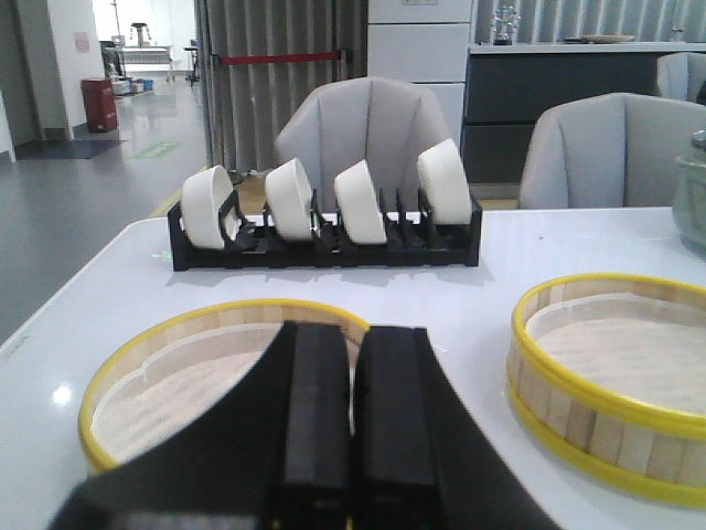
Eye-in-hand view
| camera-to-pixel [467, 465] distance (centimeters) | 7.4 |
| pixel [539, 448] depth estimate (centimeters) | 40.9 |
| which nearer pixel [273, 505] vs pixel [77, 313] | pixel [273, 505] |
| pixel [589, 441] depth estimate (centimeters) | 37.8 |
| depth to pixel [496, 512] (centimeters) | 6.6 |
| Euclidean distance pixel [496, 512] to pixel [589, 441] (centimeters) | 36.1 |
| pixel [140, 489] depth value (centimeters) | 6.3 |
